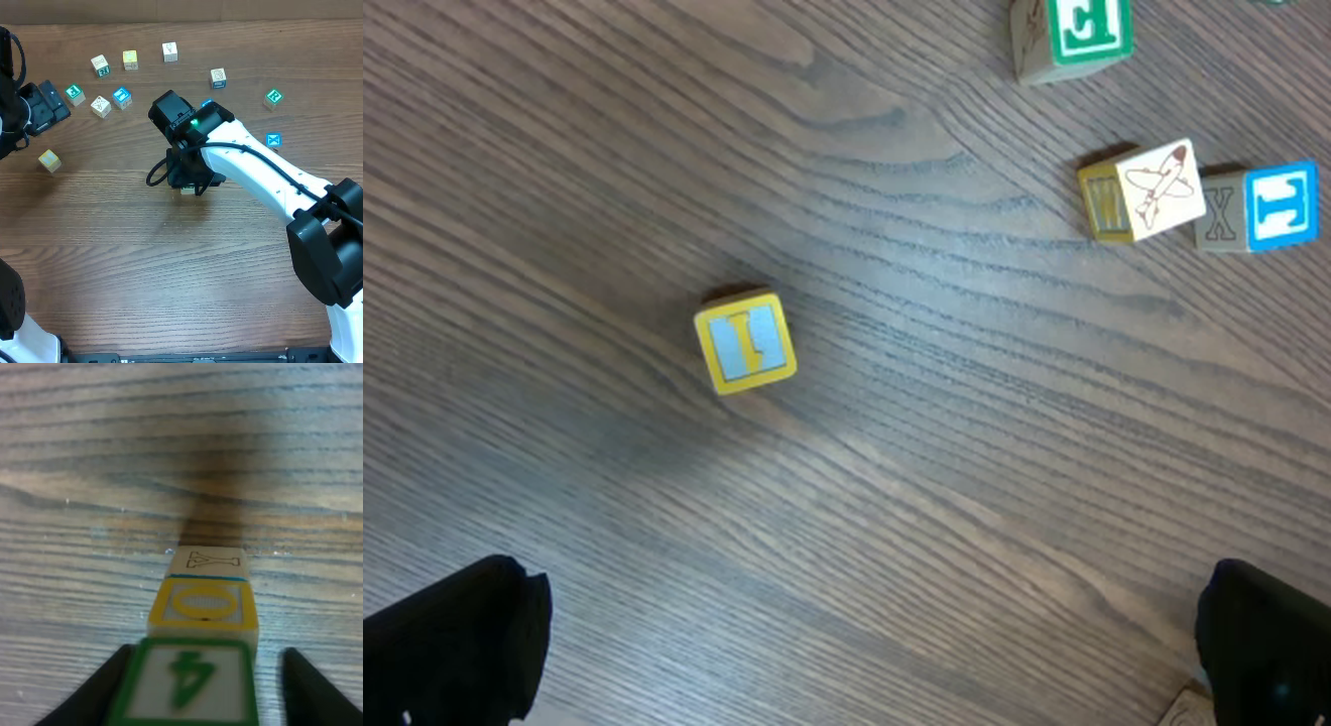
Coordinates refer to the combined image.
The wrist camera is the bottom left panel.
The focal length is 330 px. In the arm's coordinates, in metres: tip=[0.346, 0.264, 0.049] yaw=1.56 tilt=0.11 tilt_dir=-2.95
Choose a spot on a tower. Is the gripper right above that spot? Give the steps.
Tower: at (205, 606)
Spot straight below the gripper: (222, 581)
Gap right in the image ≈ -0.004 m
Gap up in the image ≈ 0.015 m (measured in the arm's xy plane; from this camera angle, the point appears below the landing spot)
Image right, in the arm's axes = (cos(yaw), sin(yaw)) = (cos(1.56), sin(1.56)) = (0.011, 1.000)
Image up, in the arm's axes = (-sin(yaw), cos(yaw)) = (-1.000, 0.011)
Move = gap right × image right + gap up × image up = -0.004 × (0.011, 1.000) + 0.015 × (-1.000, 0.011) = (-0.015, -0.004) m
Goal = tip + move = (0.346, 0.264) + (-0.015, -0.004) = (0.331, 0.260) m
Length of the move = √((-0.015)² + (-0.004)²) = 0.016 m
Lined up (within 0.02 m)? 0.016 < 0.02, so yes
